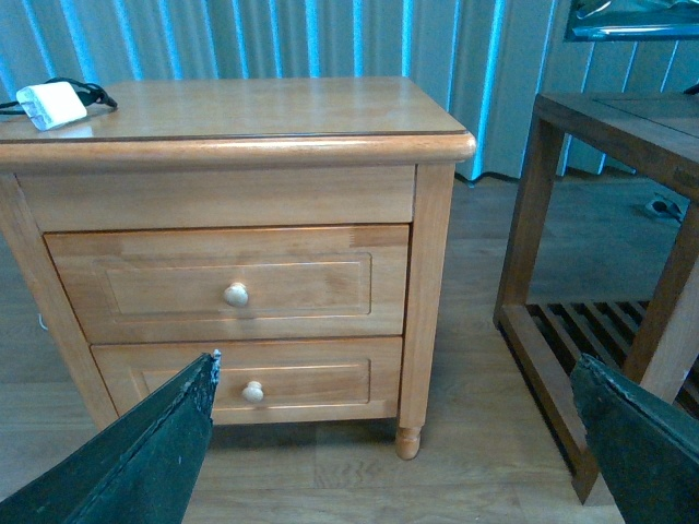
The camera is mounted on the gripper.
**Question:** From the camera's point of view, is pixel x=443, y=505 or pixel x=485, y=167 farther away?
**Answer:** pixel x=485, y=167

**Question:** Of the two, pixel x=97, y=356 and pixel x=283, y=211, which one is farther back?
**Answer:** pixel x=97, y=356

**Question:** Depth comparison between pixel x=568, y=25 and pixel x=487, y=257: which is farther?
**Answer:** pixel x=487, y=257

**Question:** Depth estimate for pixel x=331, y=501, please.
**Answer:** 0.610 metres

